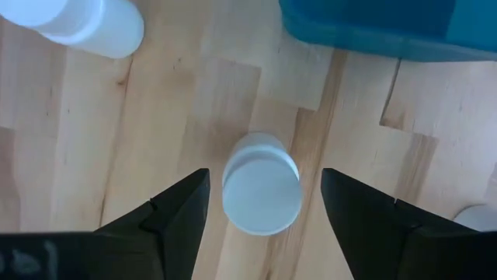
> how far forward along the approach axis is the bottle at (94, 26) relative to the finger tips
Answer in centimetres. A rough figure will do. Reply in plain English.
The approach-axis offset between the TCP and the bottle at (94, 26) is 3 centimetres.
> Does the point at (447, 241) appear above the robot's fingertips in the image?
No.
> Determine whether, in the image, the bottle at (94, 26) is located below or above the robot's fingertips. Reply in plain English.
In the image, the bottle at (94, 26) is above the robot's fingertips.
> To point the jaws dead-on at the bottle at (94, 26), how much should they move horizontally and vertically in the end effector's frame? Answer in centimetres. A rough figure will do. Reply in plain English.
The alignment correction needed for the bottle at (94, 26) in the gripper frame is 8 centimetres to the left and 6 centimetres up.
